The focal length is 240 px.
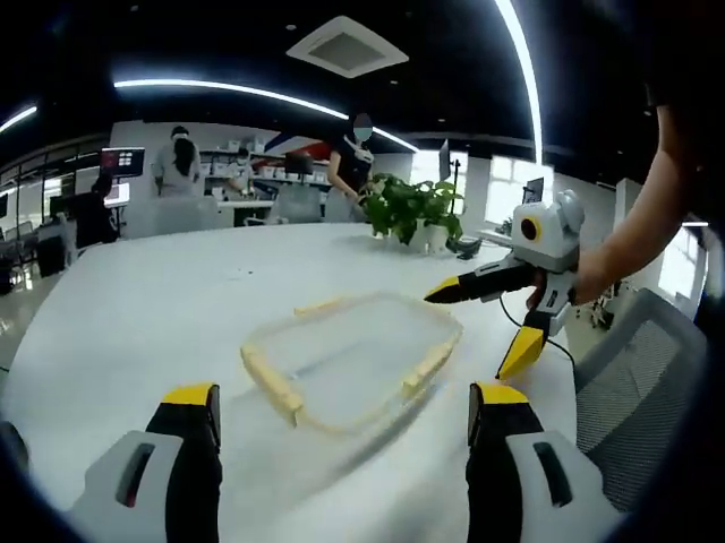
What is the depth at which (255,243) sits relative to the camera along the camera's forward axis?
0.706 m

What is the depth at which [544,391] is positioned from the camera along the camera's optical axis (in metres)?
0.189

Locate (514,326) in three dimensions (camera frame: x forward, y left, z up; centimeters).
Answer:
(34.2, -27.2, -8.8)

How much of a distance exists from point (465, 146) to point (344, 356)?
5.669 m

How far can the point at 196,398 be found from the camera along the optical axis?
0.240 ft

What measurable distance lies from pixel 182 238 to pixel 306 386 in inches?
33.41

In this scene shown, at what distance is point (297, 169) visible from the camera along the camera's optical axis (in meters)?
3.677

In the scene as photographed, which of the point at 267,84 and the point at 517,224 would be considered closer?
the point at 517,224

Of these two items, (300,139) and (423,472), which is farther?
(300,139)

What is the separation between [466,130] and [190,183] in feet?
16.186

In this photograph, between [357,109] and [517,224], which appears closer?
[517,224]

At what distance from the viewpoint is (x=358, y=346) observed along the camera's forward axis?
0.886 ft

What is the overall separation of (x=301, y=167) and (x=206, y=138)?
242.0 centimetres

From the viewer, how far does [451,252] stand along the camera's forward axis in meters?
0.866

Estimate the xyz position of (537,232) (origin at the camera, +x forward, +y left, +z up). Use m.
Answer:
(0.188, -0.180, 0.043)

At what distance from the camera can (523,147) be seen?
367.4 cm

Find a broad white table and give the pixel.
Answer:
[147,306]

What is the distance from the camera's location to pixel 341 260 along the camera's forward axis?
1.980 ft

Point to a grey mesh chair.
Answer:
(634, 386)
